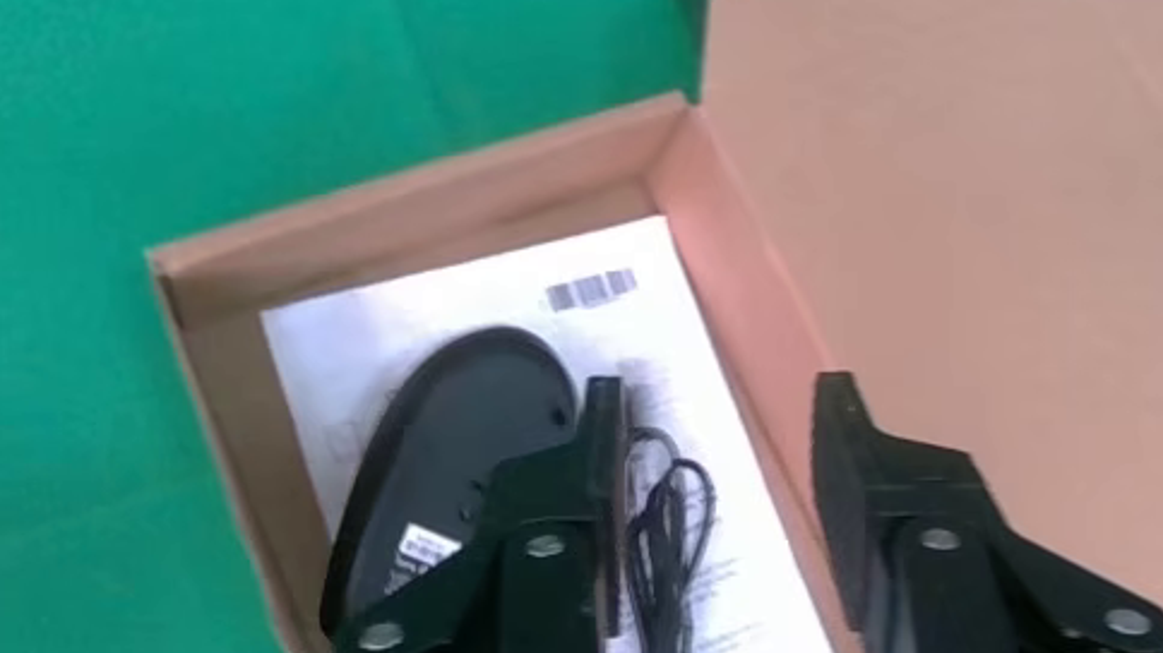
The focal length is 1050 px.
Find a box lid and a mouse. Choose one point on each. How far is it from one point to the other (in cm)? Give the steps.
Box lid: at (1029, 246), depth ≈ 34.8 cm
Mouse: at (438, 450), depth ≈ 32.4 cm
Gap in the image plane ≈ 20.2 cm
Depth gap = 34.8 - 32.4 = 2.4 cm
Distance = √(gap in the image plane² + depth gap²) = √(20.2² + 2.4²) = 20.3 cm
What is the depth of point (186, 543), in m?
0.312
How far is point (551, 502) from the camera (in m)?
0.114
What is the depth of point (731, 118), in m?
0.329
